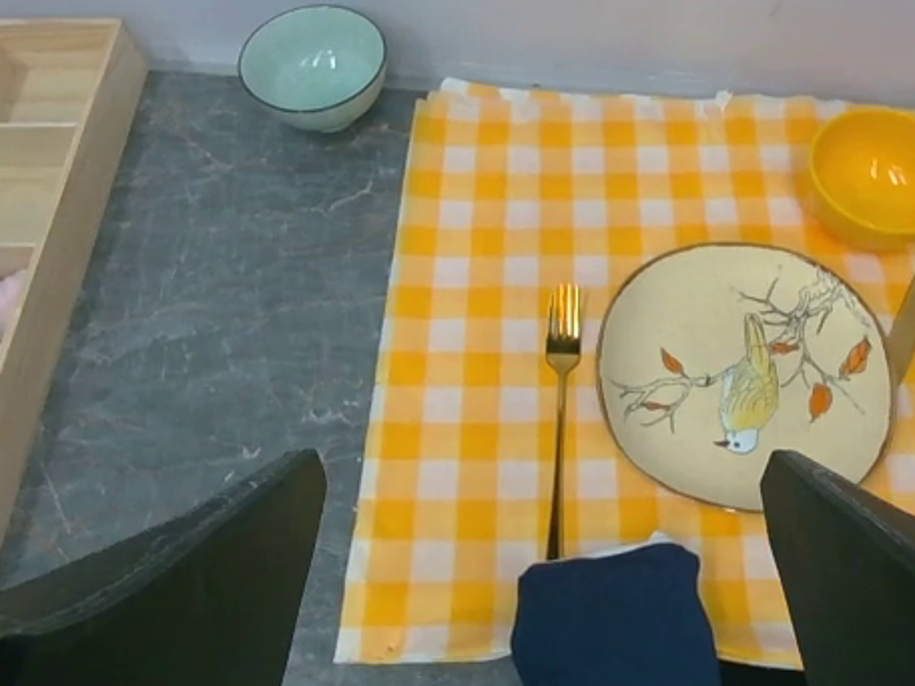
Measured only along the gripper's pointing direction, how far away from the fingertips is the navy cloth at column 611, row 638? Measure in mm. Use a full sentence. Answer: For the fingertips to be even with the navy cloth at column 611, row 638, the arm must advance 77 millimetres.
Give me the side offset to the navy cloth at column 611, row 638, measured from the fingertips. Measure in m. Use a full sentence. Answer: Centering the tool tip on the navy cloth at column 611, row 638 calls for a sideways translation of 0.034 metres to the right.
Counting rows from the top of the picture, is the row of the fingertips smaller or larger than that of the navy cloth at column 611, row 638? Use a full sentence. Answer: The row number is smaller for the fingertips.
